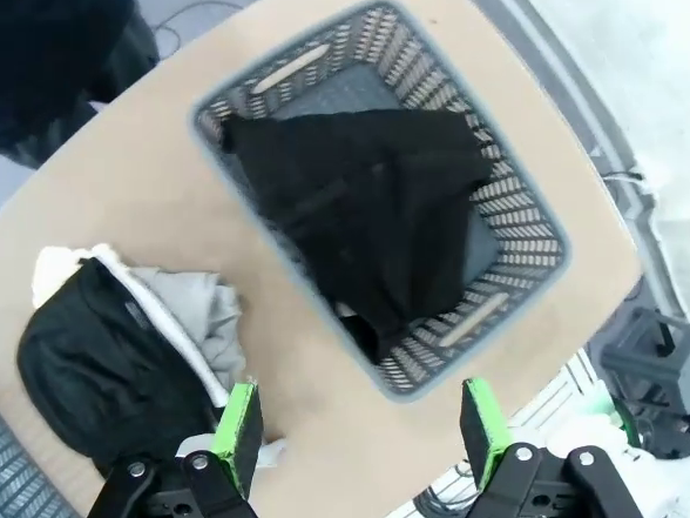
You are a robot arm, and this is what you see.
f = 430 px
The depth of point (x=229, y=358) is 41.9 centimeters.
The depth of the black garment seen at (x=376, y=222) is 32.8 centimeters.
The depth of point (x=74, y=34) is 39.8 centimeters.
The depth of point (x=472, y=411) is 12.5 centimeters.
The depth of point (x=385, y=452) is 46.9 centimeters.
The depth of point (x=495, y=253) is 47.7 centimeters.
